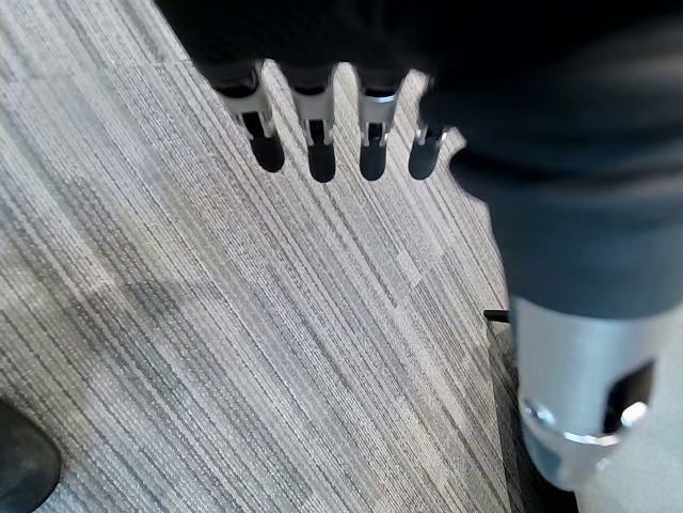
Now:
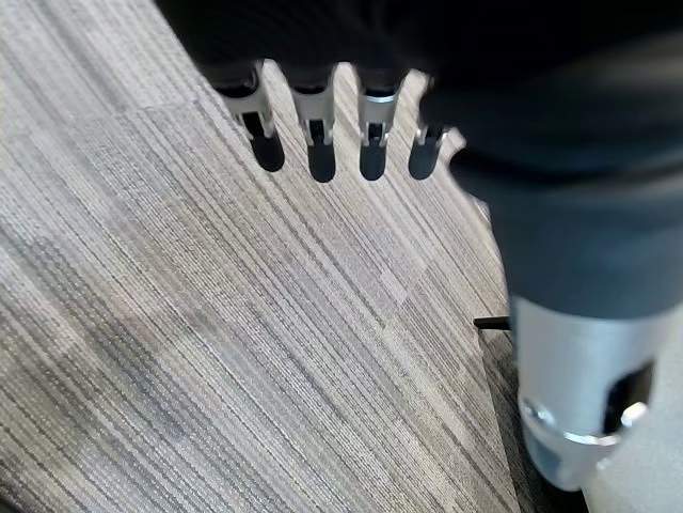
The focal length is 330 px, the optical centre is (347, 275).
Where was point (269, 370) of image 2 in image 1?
[283, 332]
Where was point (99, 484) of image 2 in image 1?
[119, 417]
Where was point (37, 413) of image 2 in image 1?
[66, 344]
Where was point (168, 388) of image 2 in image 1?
[188, 336]
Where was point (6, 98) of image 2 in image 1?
[53, 36]
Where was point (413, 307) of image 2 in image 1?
[426, 290]
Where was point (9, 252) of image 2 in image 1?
[47, 188]
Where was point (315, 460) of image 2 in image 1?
[319, 422]
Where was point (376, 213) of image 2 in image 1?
[399, 193]
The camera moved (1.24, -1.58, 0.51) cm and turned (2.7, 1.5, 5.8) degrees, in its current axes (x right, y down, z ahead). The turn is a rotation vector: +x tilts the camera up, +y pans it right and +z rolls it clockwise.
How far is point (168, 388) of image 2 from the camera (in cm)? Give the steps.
Match in image 1: (188, 336)
Lens distortion: small
With the camera's turn undone = (188, 336) rotated by (-2.7, -1.5, -5.8) degrees = (183, 370)
Parallax in y = 370 - 388 = -18 px
Pixels from centre = 370 - 275 = 95 px
Depth = (focal length * move down - pixels from centre * move ahead) / parallax = (330 * (-1.58) - 95 * 0.51) / (-18) = (-521.4 - 48.45) / (-18) = -569.85 / (-18) = 31.7 cm
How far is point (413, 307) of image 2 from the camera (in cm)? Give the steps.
Match in image 1: (426, 290)
Lens distortion: small
With the camera's turn undone = (426, 290) rotated by (-2.7, -1.5, -5.8) degrees = (419, 298)
Parallax in y = 298 - 307 = -9 px, too small to triangulate
Depth by eye ~ 62.0 cm
